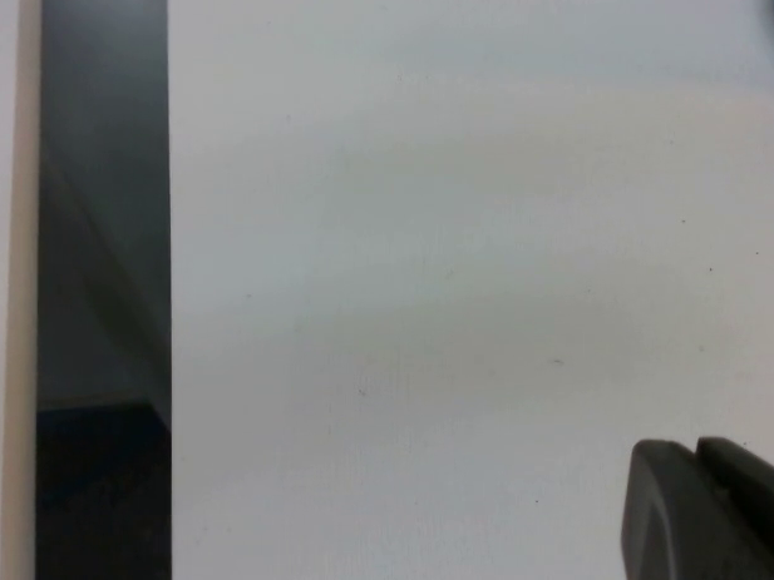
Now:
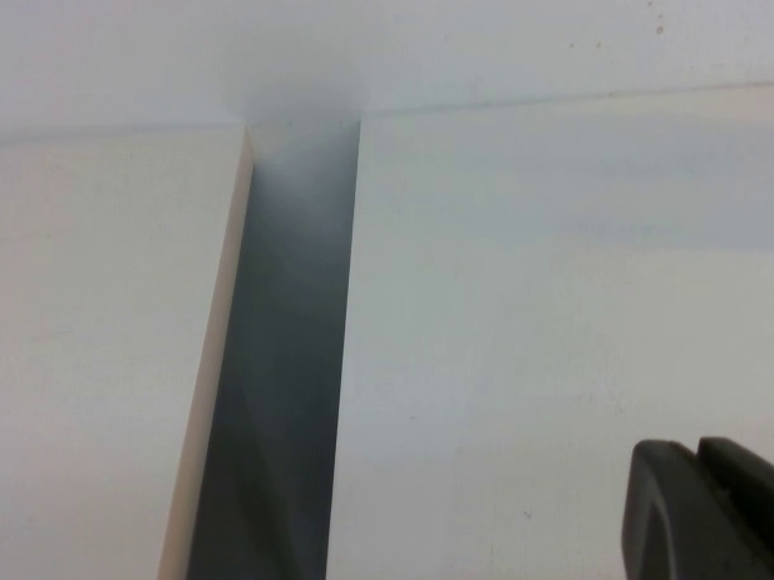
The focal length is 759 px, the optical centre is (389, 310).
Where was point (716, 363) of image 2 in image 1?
[544, 219]
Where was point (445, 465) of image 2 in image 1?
[286, 344]
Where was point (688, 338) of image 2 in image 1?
[520, 192]
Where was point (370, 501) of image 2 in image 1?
[214, 387]
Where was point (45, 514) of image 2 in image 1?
out of view
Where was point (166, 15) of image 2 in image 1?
out of view
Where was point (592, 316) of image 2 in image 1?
[431, 169]
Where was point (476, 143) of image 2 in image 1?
out of view
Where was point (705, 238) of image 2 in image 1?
[547, 70]
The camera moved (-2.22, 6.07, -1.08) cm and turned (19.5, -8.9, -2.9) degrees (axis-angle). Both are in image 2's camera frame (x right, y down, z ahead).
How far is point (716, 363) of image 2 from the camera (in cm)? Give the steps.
Match in image 1: (544, 219)
Lens distortion: small
With the camera's turn undone = (544, 219) rotated by (-19.5, 8.9, 2.9) degrees = (675, 495)
Disparity in y = 495 - 363 = 132 px
Pixels from centre = 495 - 310 = 185 px
Depth = (focal length · move down - pixels from centre · move ahead) / disparity = (759 · 6.07 - 185 · (-1.08)) / 132 = (4607.13 - (-199.8)) / 132 = 4806.93 / 132 = 36.4 cm
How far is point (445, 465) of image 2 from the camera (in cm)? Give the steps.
Match in image 1: (286, 344)
Lens distortion: small
With the camera's turn undone = (286, 344) rotated by (-19.5, 8.9, 2.9) degrees = (394, 614)
Disparity in y = 614 - 465 = 149 px
Pixels from centre = 614 - 310 = 304 px
Depth = (focal length · move down - pixels from centre · move ahead) / disparity = (759 · 6.07 - 304 · (-1.08)) / 149 = (4607.13 - (-328.32)) / 149 = 4935.45 / 149 = 33.1 cm
